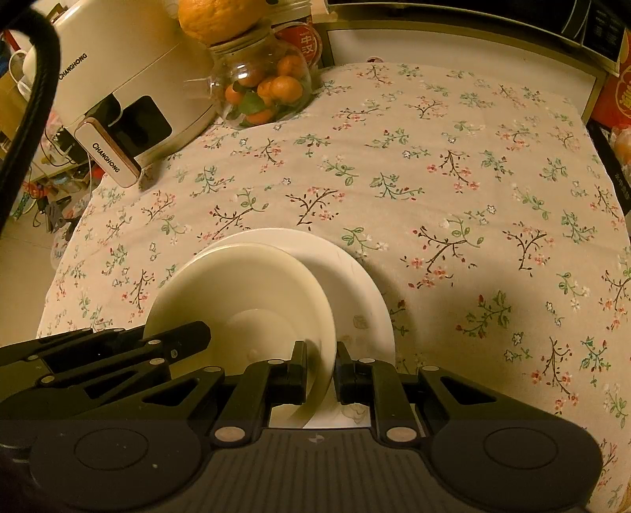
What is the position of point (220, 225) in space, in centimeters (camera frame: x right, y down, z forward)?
(-10.0, -5.4, 28.6)

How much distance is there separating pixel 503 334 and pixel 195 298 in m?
0.221

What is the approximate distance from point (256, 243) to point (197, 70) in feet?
1.086

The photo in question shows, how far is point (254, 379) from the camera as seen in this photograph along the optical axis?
0.083 metres

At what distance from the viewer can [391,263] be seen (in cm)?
23.2

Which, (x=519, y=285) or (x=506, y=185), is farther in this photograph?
(x=506, y=185)

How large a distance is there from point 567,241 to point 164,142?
19.89 inches

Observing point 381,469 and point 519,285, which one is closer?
point 381,469

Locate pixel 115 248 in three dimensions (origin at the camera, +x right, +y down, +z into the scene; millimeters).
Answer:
(-261, -38, 312)

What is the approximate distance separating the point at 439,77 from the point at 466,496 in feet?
1.560

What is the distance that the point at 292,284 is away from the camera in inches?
5.81

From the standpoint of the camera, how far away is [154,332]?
5.84 inches

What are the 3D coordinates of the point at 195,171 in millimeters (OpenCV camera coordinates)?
(-153, -134, 328)

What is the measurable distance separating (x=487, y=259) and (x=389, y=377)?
185 millimetres

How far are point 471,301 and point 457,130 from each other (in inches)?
8.32

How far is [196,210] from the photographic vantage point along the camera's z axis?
0.301 metres

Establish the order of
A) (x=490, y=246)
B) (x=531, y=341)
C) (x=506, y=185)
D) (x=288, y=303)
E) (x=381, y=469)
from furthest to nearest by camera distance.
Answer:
(x=506, y=185), (x=490, y=246), (x=531, y=341), (x=288, y=303), (x=381, y=469)

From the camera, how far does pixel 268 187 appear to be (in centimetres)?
29.1

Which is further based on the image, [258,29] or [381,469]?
[258,29]

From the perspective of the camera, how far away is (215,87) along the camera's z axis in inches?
11.47

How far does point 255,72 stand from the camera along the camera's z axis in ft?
0.980

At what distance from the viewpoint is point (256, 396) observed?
0.072 metres

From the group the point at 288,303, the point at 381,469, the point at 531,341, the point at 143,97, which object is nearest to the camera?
the point at 381,469
